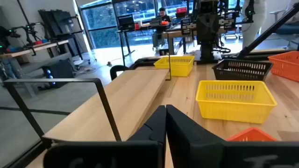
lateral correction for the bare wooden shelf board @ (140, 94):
left
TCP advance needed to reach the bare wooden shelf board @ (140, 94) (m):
0.314
